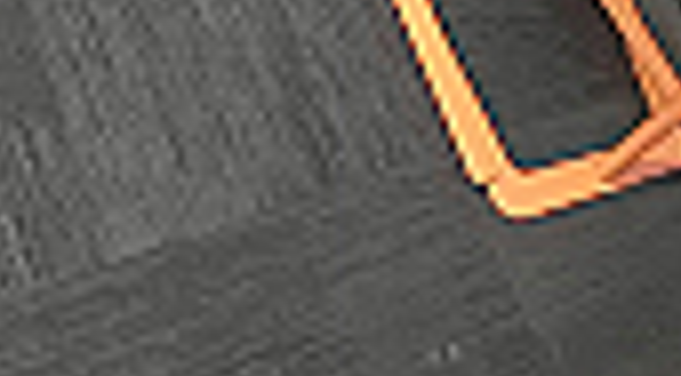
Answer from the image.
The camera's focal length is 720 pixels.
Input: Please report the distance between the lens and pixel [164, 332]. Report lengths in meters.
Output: 0.822
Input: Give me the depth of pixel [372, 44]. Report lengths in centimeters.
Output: 102.1
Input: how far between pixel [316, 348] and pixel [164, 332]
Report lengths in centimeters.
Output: 17.1
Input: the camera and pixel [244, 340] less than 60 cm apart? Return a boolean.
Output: false
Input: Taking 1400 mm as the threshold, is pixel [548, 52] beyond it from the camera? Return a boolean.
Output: false
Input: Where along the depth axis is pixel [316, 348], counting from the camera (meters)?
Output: 0.859
